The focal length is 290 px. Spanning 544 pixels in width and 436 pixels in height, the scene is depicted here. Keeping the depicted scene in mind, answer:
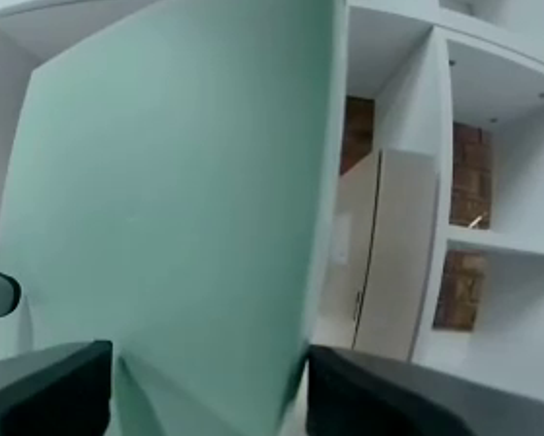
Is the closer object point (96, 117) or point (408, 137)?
point (96, 117)

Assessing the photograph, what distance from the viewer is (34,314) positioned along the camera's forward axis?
0.346 ft

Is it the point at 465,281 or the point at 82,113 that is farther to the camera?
the point at 465,281

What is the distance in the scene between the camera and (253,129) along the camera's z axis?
0.084 meters

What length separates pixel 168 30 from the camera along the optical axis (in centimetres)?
9.8

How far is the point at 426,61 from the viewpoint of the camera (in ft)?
1.134

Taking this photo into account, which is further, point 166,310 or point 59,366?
point 166,310

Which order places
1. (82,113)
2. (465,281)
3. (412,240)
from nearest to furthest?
(82,113) < (412,240) < (465,281)

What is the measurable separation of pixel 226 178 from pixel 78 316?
3.24 inches

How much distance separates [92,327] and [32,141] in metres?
0.106

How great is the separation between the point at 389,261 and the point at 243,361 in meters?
0.235

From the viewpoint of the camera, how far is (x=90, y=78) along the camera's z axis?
0.108 meters

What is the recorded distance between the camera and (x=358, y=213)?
0.334m

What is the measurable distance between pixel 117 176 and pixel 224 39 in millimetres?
64

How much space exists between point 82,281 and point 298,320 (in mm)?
85

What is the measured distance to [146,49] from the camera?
10.0 cm

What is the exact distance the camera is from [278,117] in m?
0.081

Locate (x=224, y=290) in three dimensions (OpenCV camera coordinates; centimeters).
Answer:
(-1.3, 2.1, 8.1)

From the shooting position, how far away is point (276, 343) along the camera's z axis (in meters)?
0.074

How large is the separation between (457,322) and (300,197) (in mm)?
721

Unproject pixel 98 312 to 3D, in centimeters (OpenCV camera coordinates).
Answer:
(-6.4, 3.7, 9.5)

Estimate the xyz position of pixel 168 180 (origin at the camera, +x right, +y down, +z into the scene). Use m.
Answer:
(-0.034, -0.013, 0.093)

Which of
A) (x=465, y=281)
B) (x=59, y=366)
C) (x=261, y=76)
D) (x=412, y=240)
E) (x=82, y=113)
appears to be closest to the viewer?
(x=59, y=366)
